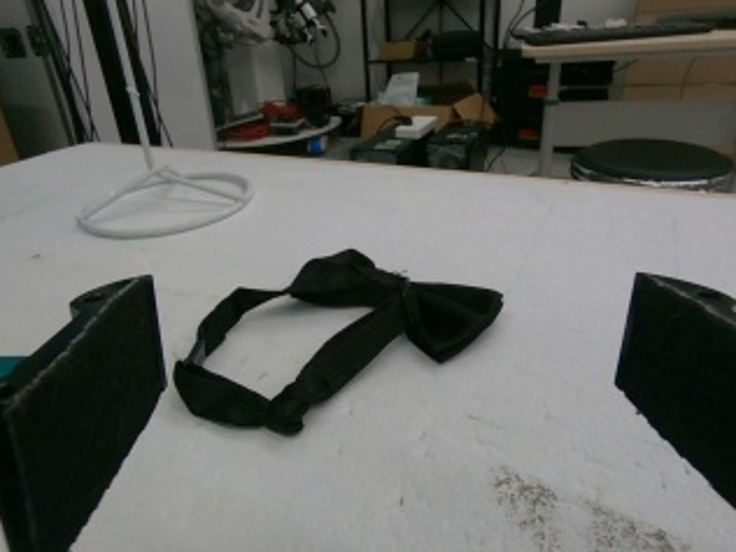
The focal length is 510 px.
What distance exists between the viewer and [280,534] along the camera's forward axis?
146 millimetres

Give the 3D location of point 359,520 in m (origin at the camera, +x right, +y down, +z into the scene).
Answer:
(-0.003, 0.072, 0.149)

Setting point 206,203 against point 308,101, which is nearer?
point 206,203

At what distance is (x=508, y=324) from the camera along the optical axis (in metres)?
0.234

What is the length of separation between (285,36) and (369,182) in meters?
2.914

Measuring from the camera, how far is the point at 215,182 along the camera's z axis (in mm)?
452

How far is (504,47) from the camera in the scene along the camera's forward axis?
275.0 cm

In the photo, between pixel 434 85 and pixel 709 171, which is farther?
pixel 434 85

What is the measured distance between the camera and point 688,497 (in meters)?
0.154

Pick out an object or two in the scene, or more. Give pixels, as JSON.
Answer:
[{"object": "bow tie", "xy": [343, 331]}]

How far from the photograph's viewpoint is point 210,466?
169 mm

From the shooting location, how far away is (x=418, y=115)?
8.566ft

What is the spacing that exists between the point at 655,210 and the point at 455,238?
0.442 feet

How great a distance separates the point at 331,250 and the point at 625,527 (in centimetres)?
21.0

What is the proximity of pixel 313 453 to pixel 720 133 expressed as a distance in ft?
6.745

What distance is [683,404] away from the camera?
84 millimetres

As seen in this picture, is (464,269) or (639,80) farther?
(639,80)

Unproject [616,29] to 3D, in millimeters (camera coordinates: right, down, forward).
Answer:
(667, -668, 1406)
